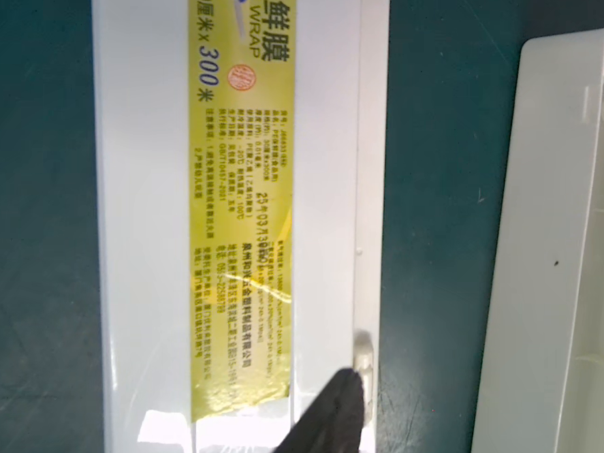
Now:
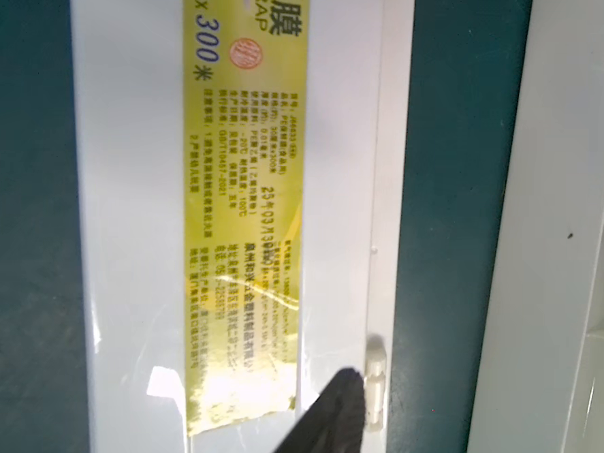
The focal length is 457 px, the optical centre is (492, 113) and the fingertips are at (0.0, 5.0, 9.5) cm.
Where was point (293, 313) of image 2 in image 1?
[286, 306]
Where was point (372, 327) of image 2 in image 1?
[359, 323]
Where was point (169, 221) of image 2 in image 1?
[176, 223]
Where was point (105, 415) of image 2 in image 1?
[119, 404]
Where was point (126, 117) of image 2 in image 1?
[139, 135]
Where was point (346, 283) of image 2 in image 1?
[334, 282]
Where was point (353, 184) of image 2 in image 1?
[337, 191]
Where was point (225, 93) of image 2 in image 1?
[224, 112]
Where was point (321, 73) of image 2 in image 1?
[307, 93]
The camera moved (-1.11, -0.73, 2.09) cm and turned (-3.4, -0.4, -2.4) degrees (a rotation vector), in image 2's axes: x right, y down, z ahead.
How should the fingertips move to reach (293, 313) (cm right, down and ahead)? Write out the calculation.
In image 1: (286, 306)
Lens distortion: small
Corrected for the turn = (286, 306) rotated by (3.4, 0.4, 2.4) degrees = (287, 266)
Disparity in y = 266 - 313 = -47 px
Pixels from centre = 266 - 113 = 153 px
Depth = (focal length · move down - pixels from centre · move ahead) / disparity = (457 · (-0.73) - 153 · 2.09) / (-47) = (-333.61 - 319.77) / (-47) = -653.38 / (-47) = 13.9 cm
Right of the camera ≈ -6.0 cm
Down from the camera ≈ 5.6 cm
From the fingertips = (right, down, depth) - fingertips = (-6.0, 5.6, 13.9) - (0.0, 5.0, 9.5) = (-6.0, 0.6, 4.4) cm
If I closed now, would that point be between the fingertips? no
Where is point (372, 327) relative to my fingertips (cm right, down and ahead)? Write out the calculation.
In image 1: (359, 323)
Lens distortion: small
Corrected for the turn = (359, 323) rotated by (3.4, 0.4, 2.4) degrees = (358, 285)
Disparity in y = 285 - 327 = -42 px
Pixels from centre = 285 - 113 = 172 px
Depth = (focal length · move down - pixels from centre · move ahead) / disparity = (457 · (-0.73) - 172 · 2.09) / (-42) = (-333.61 - 359.48) / (-42) = -693.09 / (-42) = 16.5 cm
Right of the camera ≈ -4.3 cm
Down from the camera ≈ 7.1 cm
From the fingertips = (right, down, depth) - fingertips = (-4.3, 7.1, 16.5) - (0.0, 5.0, 9.5) = (-4.3, 2.1, 7.0) cm
If I closed now, would that point be between the fingertips? no
